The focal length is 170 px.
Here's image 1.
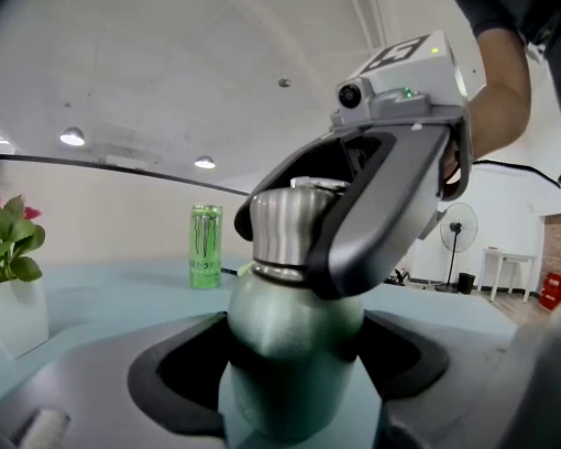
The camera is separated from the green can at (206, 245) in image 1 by 258 mm.
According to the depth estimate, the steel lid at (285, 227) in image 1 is 77 mm from the camera.
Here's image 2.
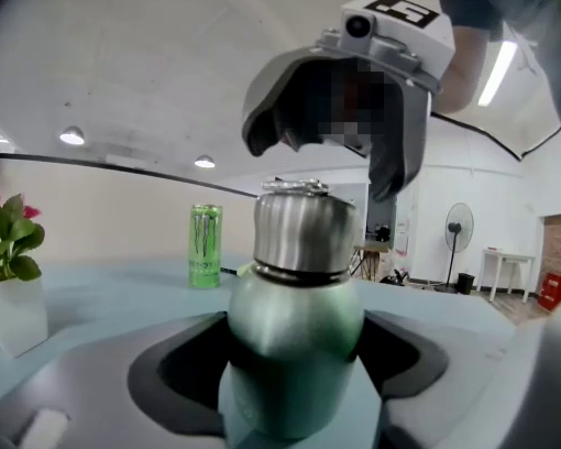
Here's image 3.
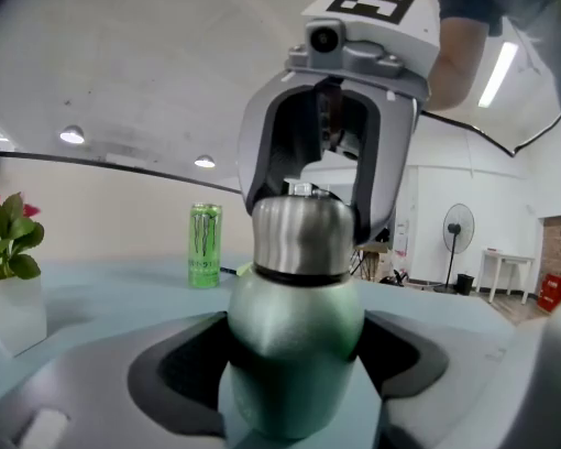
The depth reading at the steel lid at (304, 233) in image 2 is 74 mm.
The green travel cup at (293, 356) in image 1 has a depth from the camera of 67 mm.
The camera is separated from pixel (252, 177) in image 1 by 4755 mm.
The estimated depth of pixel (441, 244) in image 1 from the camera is 2272 mm.
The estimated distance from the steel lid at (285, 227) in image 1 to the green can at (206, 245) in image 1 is 222 mm.
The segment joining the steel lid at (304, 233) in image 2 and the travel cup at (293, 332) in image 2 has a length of 47 mm.
